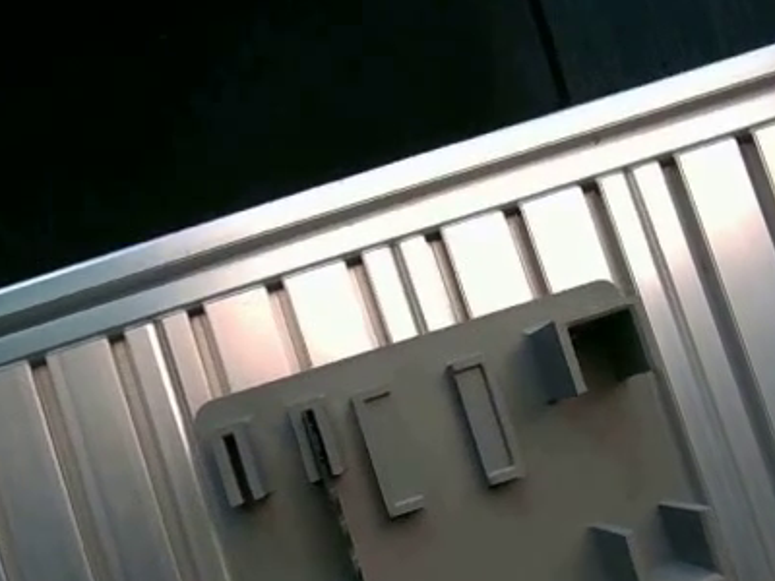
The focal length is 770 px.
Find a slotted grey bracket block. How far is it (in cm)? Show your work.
Pixel: (661, 572)
Opposite edges: (609, 573), (712, 539)
Apparent size = √((712 - 609)² + (573 - 539)²) = 108 px
Actual size ≈ 4.5 cm
Depth = focal length · actual size / apparent size = 770 · 4.5 / 108 = 32.1 cm
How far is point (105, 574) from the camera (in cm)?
36.0
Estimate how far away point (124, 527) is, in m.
0.361
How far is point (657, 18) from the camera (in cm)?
118.2
